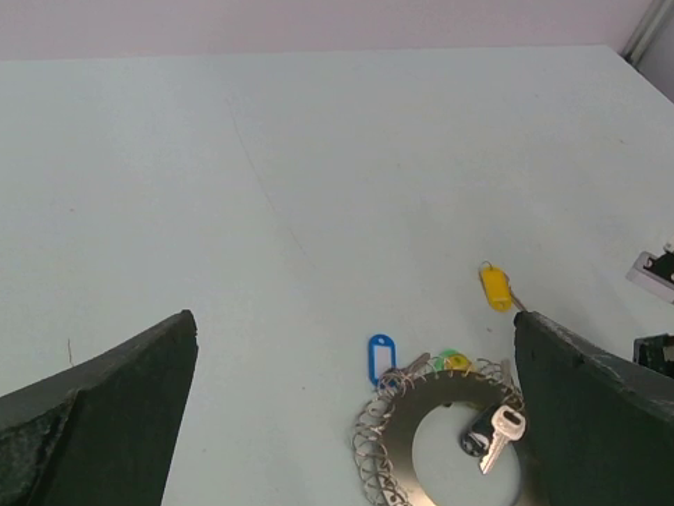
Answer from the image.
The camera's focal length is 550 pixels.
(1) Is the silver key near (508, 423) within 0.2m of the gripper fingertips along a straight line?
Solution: No
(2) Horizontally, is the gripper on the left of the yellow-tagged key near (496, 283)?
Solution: Yes
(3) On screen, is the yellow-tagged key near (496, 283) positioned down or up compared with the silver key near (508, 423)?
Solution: up
